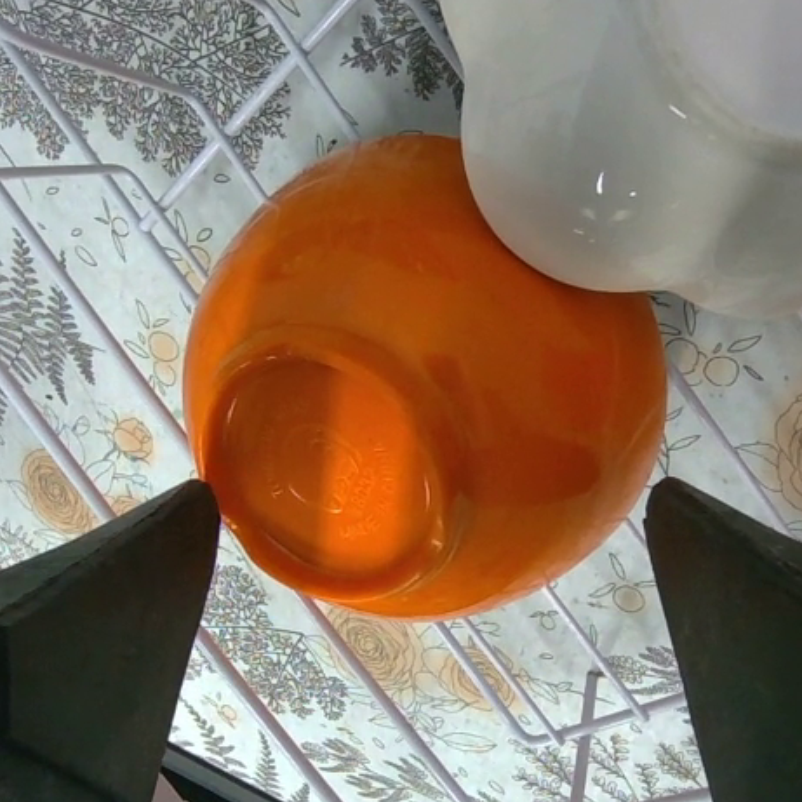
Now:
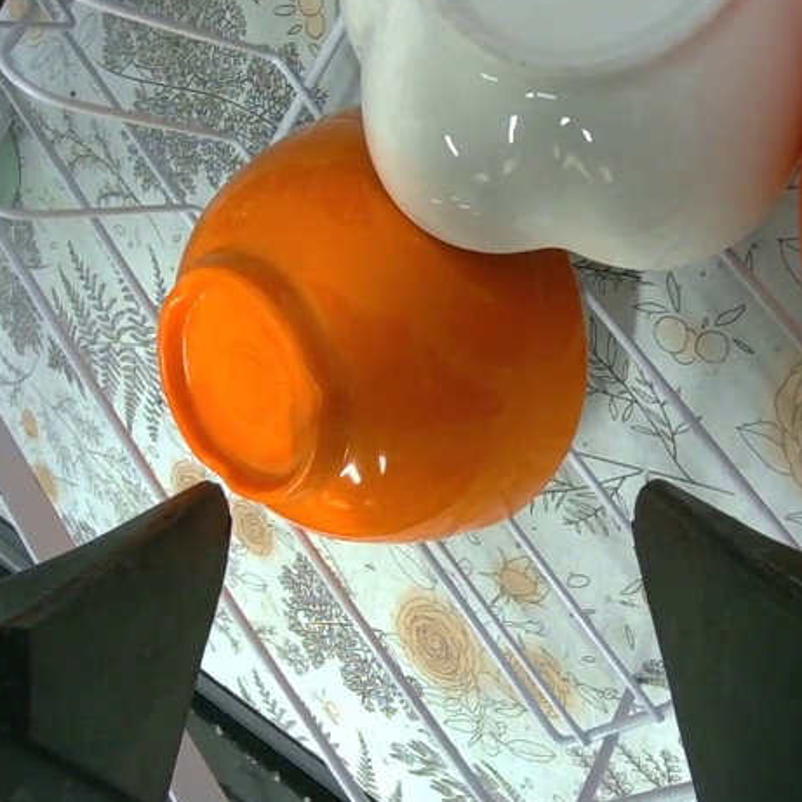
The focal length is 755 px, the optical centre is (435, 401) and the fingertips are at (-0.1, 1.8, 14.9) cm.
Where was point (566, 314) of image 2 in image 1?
[651, 361]
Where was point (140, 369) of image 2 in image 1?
out of view
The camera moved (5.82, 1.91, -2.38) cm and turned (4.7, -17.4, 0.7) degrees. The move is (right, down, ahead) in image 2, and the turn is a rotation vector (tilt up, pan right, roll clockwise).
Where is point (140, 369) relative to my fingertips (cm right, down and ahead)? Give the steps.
Same point in image 1: out of view, so can't triangulate
Estimated depth ≈ 36.0 cm
Right of the camera = (x - centre x) · depth / focal length = (140 - 435) · 36.0 / 755 = -14.1 cm
Down from the camera = (y - centre y) · depth / focal length = (369 - 401) · 36.0 / 755 = -1.5 cm
From the fingertips = (right, down, depth) - fingertips = (-14.1, -1.5, 36.0) - (-0.1, 1.8, 14.9) = (-14.0, -3.3, 21.1) cm
If I closed now, would that point be between the fingertips? no
